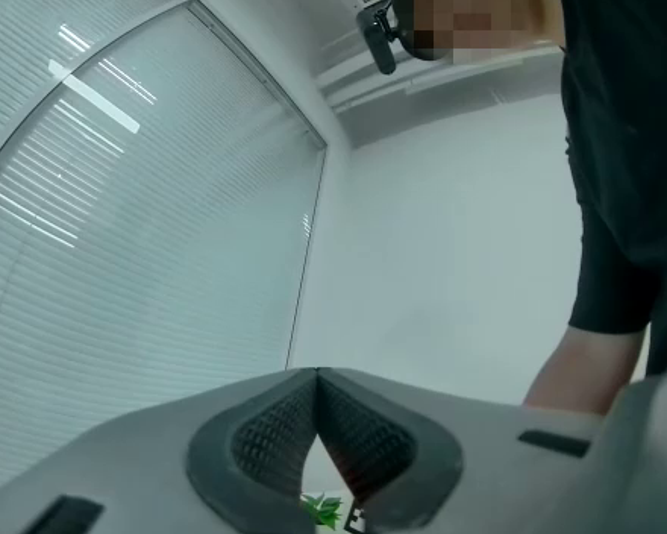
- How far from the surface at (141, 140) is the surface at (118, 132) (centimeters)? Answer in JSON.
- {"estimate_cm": 6.9}
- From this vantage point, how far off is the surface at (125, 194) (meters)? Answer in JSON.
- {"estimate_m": 0.435}
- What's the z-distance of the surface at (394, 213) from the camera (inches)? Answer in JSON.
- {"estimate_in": 47.7}
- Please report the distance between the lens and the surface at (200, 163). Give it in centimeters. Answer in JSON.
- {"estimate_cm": 63.2}
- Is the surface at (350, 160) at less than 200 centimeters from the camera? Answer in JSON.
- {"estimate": true}
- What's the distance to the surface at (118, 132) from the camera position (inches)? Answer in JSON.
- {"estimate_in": 15.8}
